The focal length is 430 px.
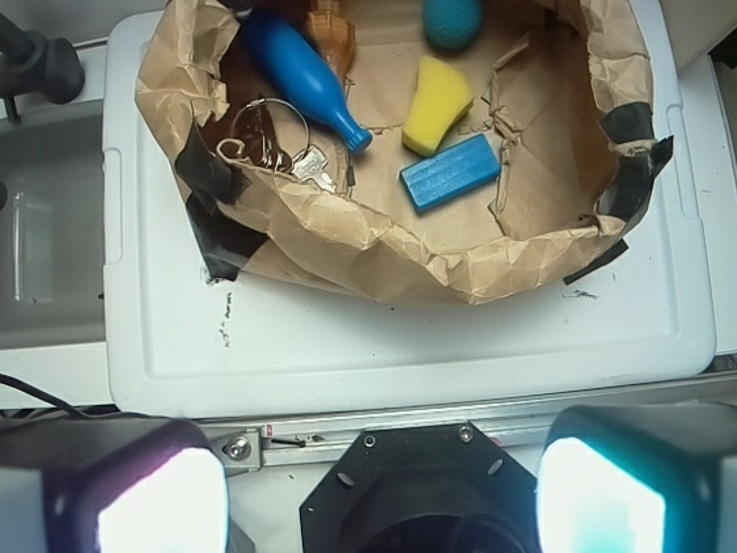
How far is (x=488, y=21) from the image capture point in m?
0.326

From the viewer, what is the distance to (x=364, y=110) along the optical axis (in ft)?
1.069

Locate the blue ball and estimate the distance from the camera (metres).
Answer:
[453,15], 0.309 metres

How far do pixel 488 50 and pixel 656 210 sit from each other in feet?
0.591

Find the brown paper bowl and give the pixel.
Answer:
[361,241]

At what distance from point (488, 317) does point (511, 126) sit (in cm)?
14.2

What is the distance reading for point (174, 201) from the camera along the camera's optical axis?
32.9cm

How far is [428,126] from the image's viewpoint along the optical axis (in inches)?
12.10

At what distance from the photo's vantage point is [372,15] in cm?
32.9

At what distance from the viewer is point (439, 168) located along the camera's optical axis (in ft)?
1.005

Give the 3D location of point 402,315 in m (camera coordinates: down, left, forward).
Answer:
(0.028, -0.025, 0.319)

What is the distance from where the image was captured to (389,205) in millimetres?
315

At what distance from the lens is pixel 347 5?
32.6 cm

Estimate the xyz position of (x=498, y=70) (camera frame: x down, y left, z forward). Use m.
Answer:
(-0.155, -0.097, 0.324)
